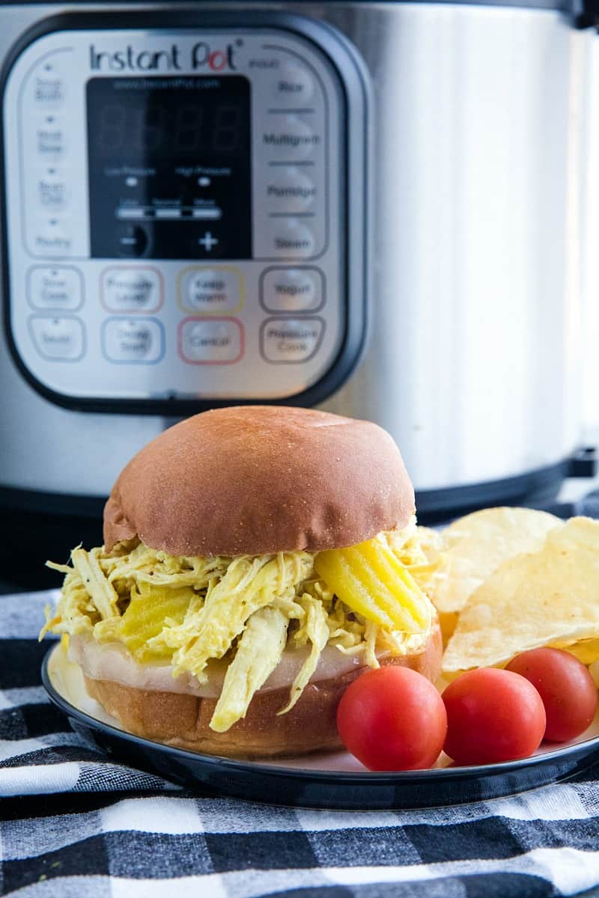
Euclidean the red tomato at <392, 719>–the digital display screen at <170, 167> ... 23.8 centimetres.
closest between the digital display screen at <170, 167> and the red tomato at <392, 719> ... The red tomato.
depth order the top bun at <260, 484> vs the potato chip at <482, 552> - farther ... The potato chip.
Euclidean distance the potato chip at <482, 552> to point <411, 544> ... 6.1 centimetres.
